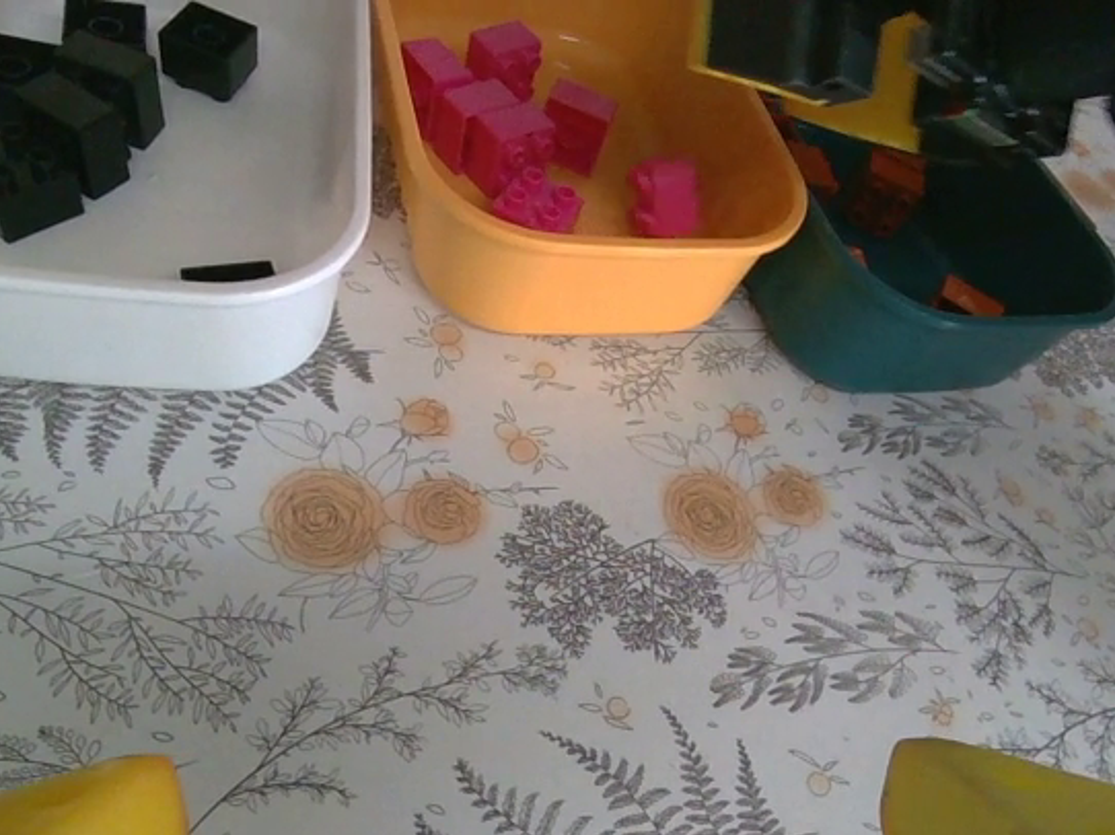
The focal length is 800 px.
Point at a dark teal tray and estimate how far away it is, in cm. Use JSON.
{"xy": [922, 340], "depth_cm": 32.3}
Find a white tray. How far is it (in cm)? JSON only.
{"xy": [122, 309], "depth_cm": 22.9}
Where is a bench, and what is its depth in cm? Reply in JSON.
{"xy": [531, 681], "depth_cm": 26.1}
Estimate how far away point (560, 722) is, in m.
0.256
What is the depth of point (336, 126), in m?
0.343
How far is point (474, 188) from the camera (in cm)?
37.5
